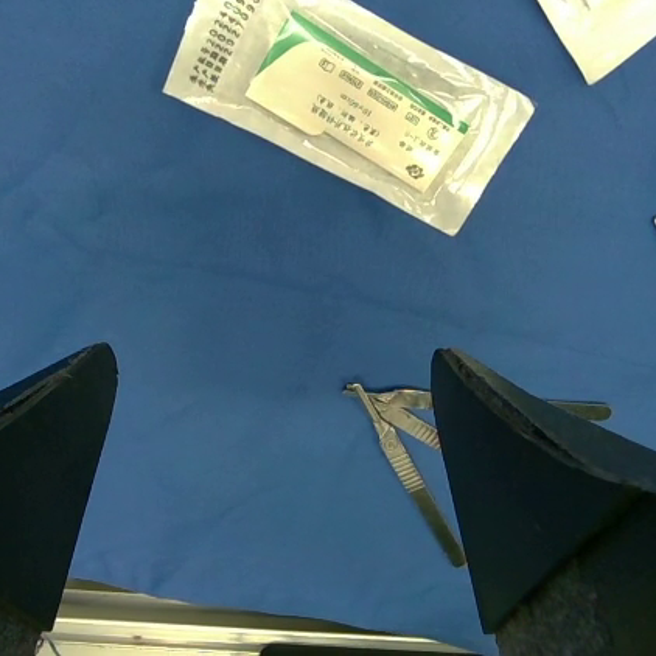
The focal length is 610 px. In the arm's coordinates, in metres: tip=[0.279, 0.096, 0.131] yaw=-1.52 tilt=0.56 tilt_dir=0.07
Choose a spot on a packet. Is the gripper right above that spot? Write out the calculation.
Packet: pixel (283, 58)
Going straight down, the gripper lands at: (290, 245)
Offset right in the image ≈ -0.002 m
Offset up in the image ≈ 0.073 m
Image right, in the arm's axes = (cos(yaw), sin(yaw)) = (cos(-1.52), sin(-1.52)) = (0.051, -0.999)
Image up, in the arm's axes = (-sin(yaw), cos(yaw)) = (0.999, 0.051)
Move = offset right · image right + offset up · image up = -0.002 · (0.051, -0.999) + 0.073 · (0.999, 0.051) = (0.073, 0.006) m
Target = tip + move = (0.279, 0.096) + (0.073, 0.006) = (0.352, 0.102) m
Length of the move = √(0.073² + 0.006²) = 0.073 m
Lined up (within 0.02 m)? 0.073 ≥ 0.02, so no
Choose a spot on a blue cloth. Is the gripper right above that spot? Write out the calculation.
Blue cloth: pixel (41, 205)
Going straight down, the gripper lands at: (290, 245)
Offset right in the image ≈ -0.102 m
Offset up in the image ≈ 0.016 m
Image right, in the arm's axes = (cos(yaw), sin(yaw)) = (cos(-1.52), sin(-1.52)) = (0.051, -0.999)
Image up, in the arm's axes = (-sin(yaw), cos(yaw)) = (0.999, 0.051)
Move = offset right · image right + offset up · image up = -0.102 · (0.051, -0.999) + 0.016 · (0.999, 0.051) = (0.011, 0.103) m
Target = tip + move = (0.279, 0.096) + (0.011, 0.103) = (0.290, 0.199) m
Length of the move = √(0.011² + 0.103²) = 0.104 m
Lined up (within 0.02 m)? 0.104 ≥ 0.02, so no
